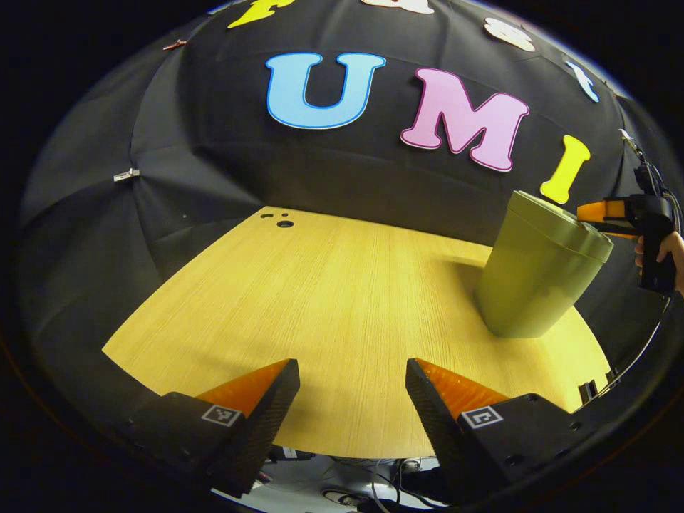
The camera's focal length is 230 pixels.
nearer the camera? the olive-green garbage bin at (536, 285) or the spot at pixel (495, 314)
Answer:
The olive-green garbage bin at (536, 285).
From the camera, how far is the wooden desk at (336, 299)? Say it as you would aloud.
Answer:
Forty-three centimetres.
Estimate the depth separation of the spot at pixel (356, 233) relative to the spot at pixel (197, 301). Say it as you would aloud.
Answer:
Thirty-five centimetres.
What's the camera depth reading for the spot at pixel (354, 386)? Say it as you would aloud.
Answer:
Twenty-seven centimetres.
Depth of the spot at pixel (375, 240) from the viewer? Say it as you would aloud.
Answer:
Sixty-eight centimetres.
